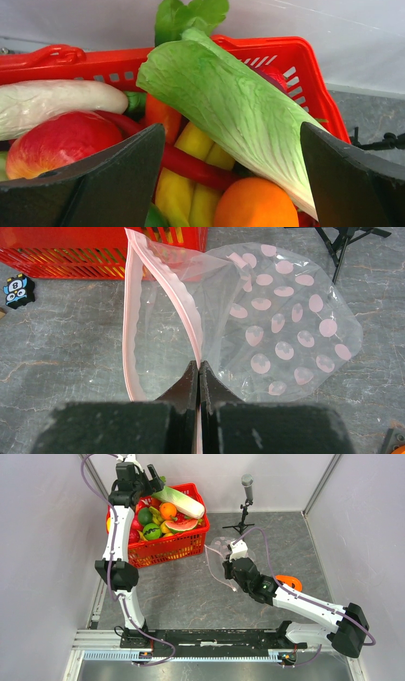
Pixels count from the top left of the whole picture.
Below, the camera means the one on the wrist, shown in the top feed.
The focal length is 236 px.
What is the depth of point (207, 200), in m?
0.224
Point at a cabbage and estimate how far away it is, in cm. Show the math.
Position in the image: (234, 102)
Opposite edges: (223, 149), (271, 84)
Size in pixels = √((271 - 223)² + (149 - 84)²) = 81 px
True size ≈ 7.2 cm
Distance = focal length × true size / size in pixels = 236 × 7.2 / 81 = 21.0 cm
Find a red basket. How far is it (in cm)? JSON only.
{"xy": [304, 64], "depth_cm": 33.5}
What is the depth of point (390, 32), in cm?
43.3
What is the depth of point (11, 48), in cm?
38.6
